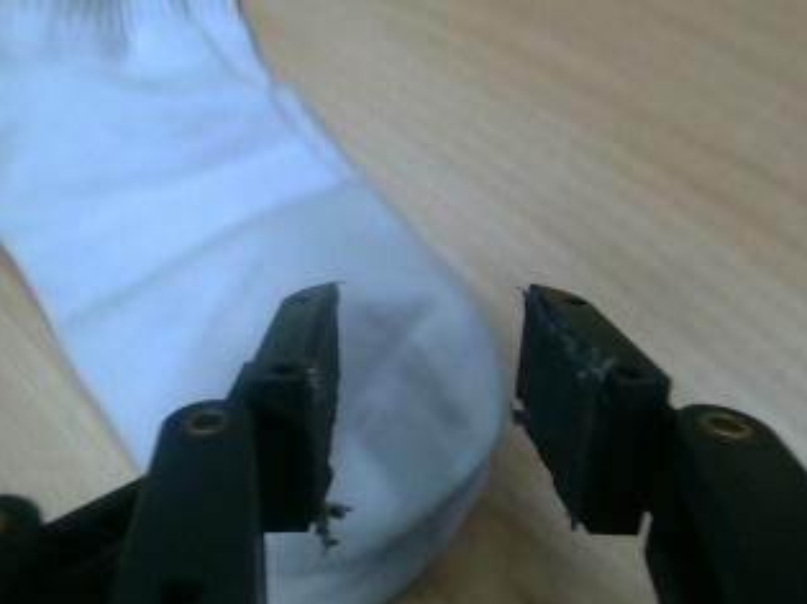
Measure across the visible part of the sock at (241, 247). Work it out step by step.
Actual size ≈ 9.0 cm
Endpoints: (81, 375), (348, 163)
Size in the image = √((348 − 81)² + (375 − 163)²) = 341 px
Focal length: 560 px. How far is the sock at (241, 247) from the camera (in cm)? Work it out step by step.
Depth = focal length × actual size ÷ size in the image = 560 × 9.0 ÷ 341 = 14.8 cm
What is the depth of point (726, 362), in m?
0.135
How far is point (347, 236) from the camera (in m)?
0.147
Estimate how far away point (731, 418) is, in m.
0.069
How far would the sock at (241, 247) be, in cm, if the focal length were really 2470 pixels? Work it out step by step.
Depth = focal length × actual size ÷ size in the image = 2470 × 9.0 ÷ 341 = 65.2 cm
